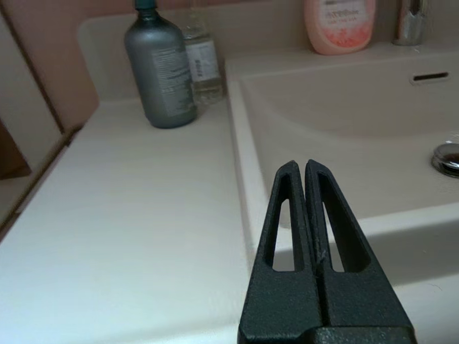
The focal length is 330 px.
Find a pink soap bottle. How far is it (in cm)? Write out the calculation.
Position in the image: (338, 18)
Edge pixels: (306, 27), (372, 27)
Size in the image = 372 - 306 = 66 px
Real size ~ 10.7 cm
Depth = focal length * real size / size in the image = 330 * 10.7 / 66 = 53.5 cm
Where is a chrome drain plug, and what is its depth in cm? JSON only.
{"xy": [457, 158], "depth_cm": 46.1}
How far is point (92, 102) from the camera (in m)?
0.58
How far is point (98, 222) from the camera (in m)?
0.32
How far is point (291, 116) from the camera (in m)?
0.50
